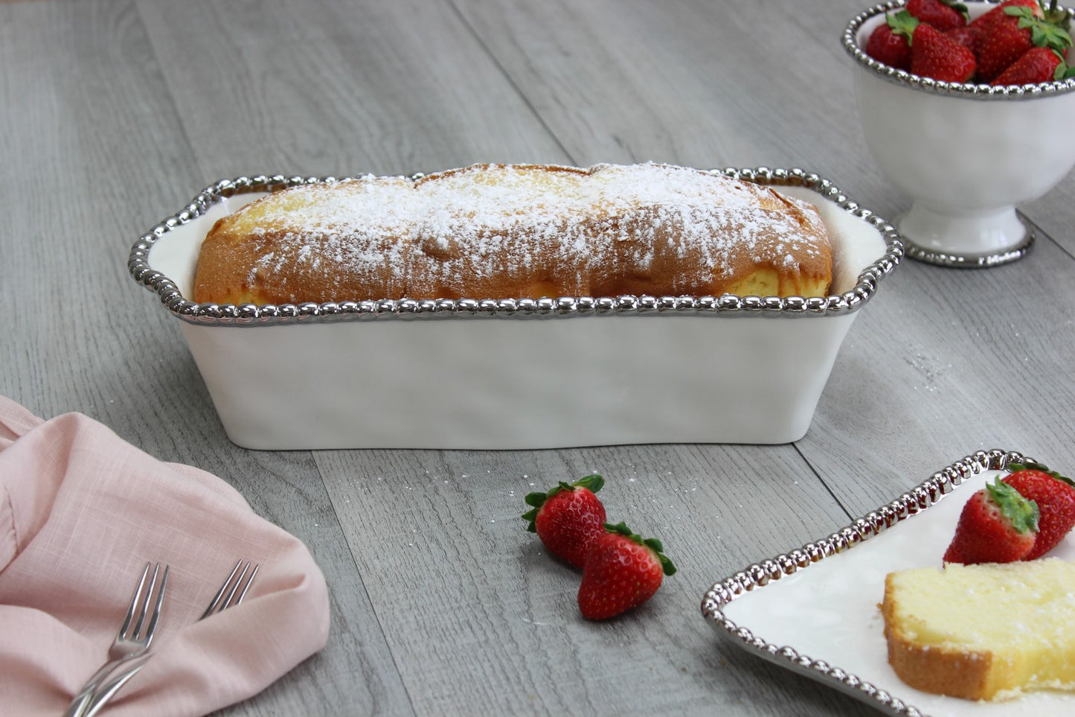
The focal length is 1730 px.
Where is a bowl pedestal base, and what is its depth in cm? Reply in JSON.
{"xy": [964, 236], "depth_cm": 92.6}
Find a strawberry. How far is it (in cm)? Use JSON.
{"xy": [568, 518], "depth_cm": 69.2}
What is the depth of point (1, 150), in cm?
106.9
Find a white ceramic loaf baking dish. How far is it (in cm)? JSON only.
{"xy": [515, 351], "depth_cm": 73.9}
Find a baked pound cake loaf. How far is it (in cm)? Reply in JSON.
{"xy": [516, 237], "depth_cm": 74.9}
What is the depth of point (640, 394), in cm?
75.6
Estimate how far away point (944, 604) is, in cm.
63.8
